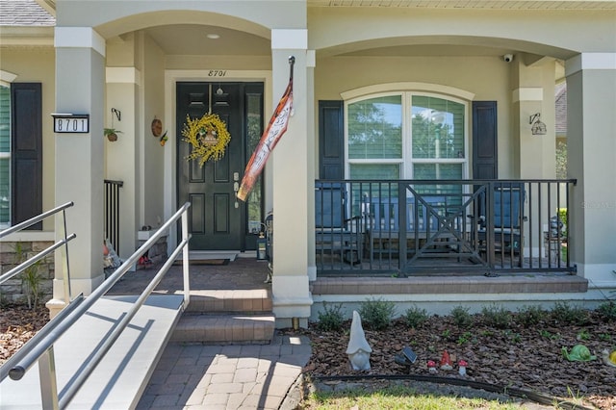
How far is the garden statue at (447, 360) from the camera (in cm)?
310.2
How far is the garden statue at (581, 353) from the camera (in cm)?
325.0
